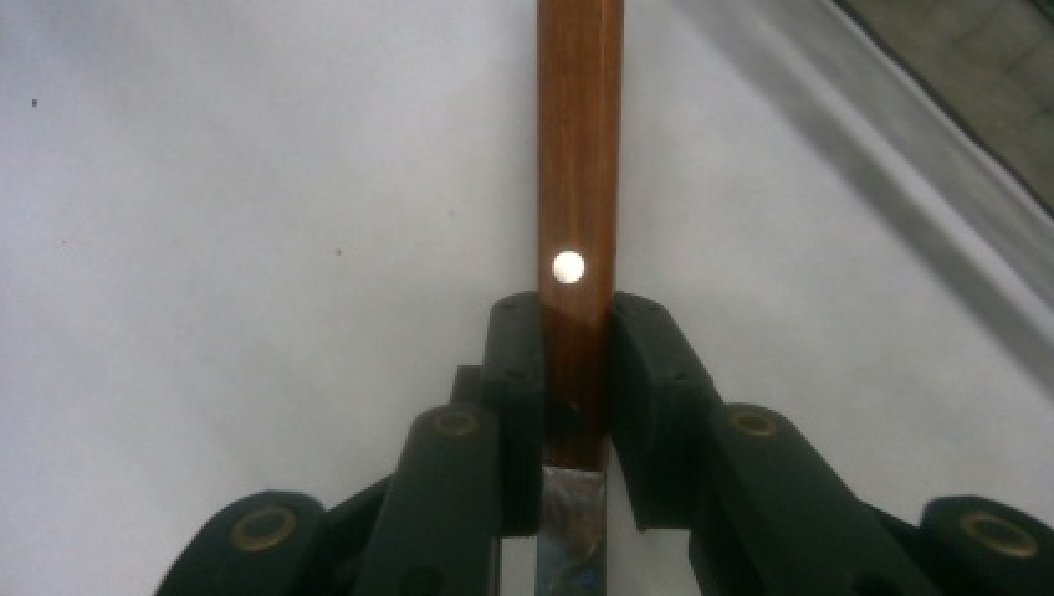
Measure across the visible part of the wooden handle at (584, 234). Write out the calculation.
Real span ≈ 1.1 cm
Edges: (540, 234), (615, 234)
Apparent span = 615 - 540 = 75 px
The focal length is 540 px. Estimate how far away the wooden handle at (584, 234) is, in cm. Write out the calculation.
Depth = focal length * real span / apparent span = 540 * 1.1 / 75 = 7.9 cm
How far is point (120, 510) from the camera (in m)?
0.126
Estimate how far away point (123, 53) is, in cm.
12.8
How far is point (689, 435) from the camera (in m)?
0.069
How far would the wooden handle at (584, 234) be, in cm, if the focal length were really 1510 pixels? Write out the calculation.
Depth = focal length * real span / apparent span = 1510 * 1.1 / 75 = 22.1 cm
